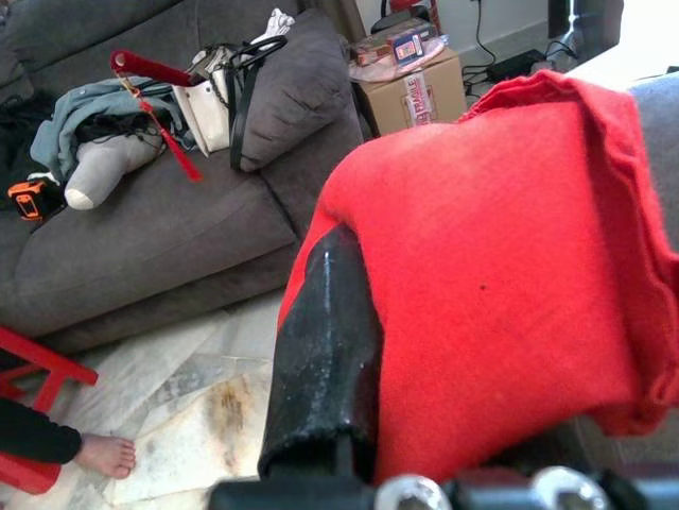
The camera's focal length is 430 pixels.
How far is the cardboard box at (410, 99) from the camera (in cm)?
97.2
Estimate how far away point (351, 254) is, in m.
0.070
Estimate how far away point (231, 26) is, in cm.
114.2
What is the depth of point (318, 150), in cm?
86.2
